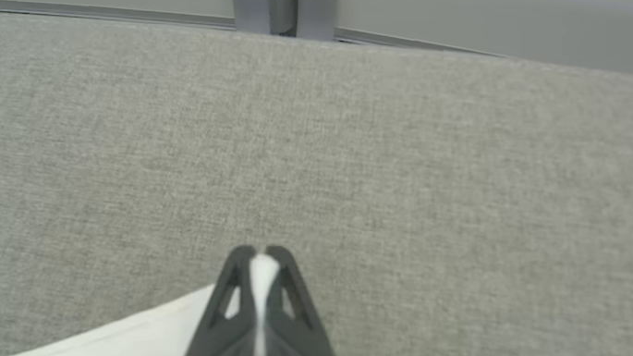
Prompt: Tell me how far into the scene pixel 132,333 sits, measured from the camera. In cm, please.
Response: 11.8 centimetres.

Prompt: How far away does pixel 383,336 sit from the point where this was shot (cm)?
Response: 12.3 centimetres.

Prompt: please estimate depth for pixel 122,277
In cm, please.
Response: 12.6 centimetres.

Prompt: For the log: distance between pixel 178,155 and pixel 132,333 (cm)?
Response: 5.9 centimetres.

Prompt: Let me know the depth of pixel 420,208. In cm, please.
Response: 14.2 centimetres.

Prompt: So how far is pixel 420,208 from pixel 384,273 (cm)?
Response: 2.4 centimetres.

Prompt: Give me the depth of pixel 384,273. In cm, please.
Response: 13.1 centimetres.

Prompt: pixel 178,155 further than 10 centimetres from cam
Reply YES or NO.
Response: YES.

